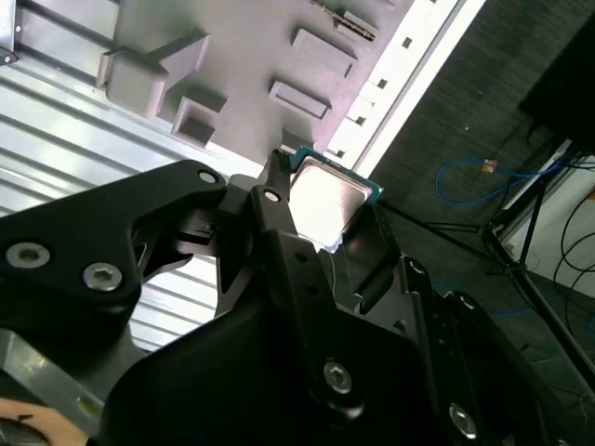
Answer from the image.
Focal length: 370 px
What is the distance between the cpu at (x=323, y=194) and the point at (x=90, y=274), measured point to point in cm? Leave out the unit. 9.9
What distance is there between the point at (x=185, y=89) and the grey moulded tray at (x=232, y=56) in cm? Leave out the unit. 5.6
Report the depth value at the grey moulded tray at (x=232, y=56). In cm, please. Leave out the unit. 32.8
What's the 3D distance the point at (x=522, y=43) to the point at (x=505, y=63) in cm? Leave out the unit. 6.6
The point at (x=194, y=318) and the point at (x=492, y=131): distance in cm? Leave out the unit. 117.1
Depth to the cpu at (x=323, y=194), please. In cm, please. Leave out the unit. 14.9
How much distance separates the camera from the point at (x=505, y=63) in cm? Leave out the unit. 112.3
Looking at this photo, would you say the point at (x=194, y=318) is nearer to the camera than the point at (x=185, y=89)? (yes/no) no
